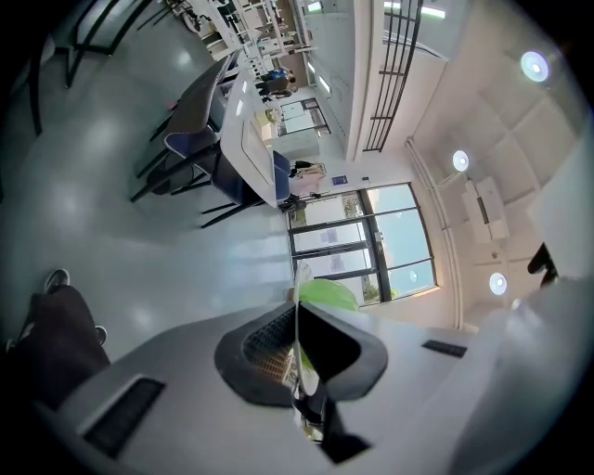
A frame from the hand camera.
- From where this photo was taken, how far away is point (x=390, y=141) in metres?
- Point (x=390, y=141) sits about 3.63 m away.
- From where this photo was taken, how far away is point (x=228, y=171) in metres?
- Point (x=228, y=171) sits about 0.98 m away.
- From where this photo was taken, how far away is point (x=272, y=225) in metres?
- Point (x=272, y=225) sits about 3.13 m away.
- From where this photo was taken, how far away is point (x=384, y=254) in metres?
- Point (x=384, y=254) sits about 3.81 m away.
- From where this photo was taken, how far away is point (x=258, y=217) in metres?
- Point (x=258, y=217) sits about 2.49 m away.
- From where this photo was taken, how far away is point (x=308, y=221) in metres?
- Point (x=308, y=221) sits about 4.34 m away.
